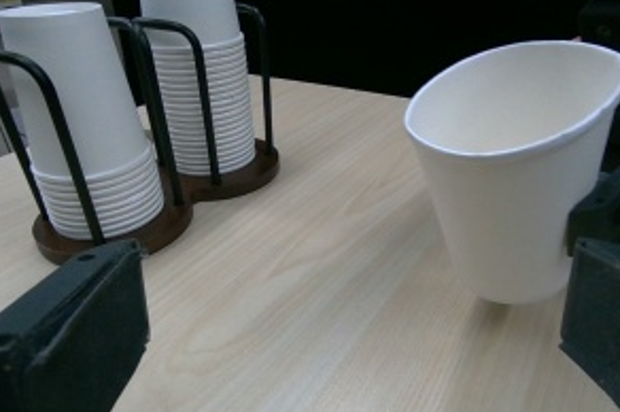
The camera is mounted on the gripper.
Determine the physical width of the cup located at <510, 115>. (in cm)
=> 7.1 cm
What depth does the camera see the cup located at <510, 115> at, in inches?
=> 7.9 in
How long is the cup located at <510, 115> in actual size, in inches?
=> 4.0 in
